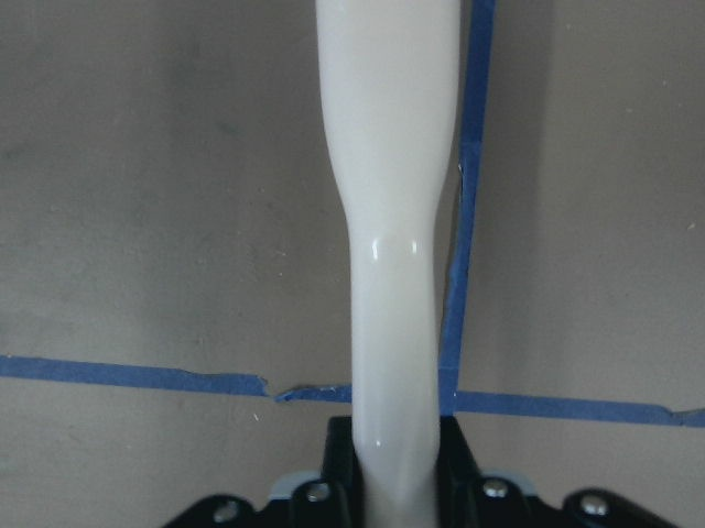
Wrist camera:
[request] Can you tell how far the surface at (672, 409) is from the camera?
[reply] 24.0 centimeters
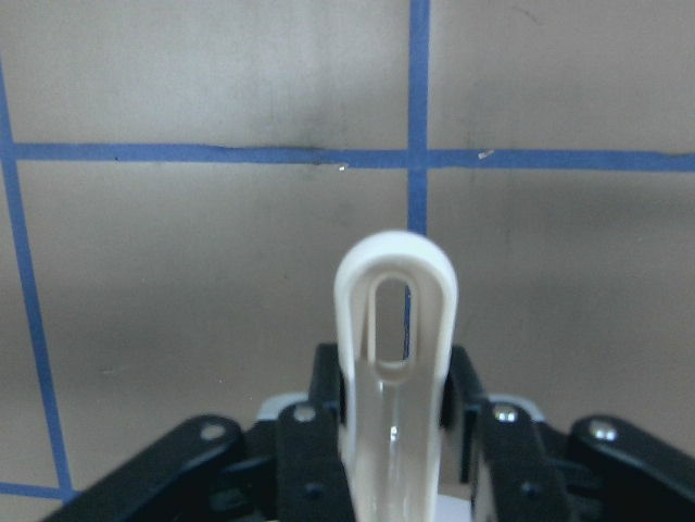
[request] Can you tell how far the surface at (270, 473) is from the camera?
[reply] 10.5 centimeters
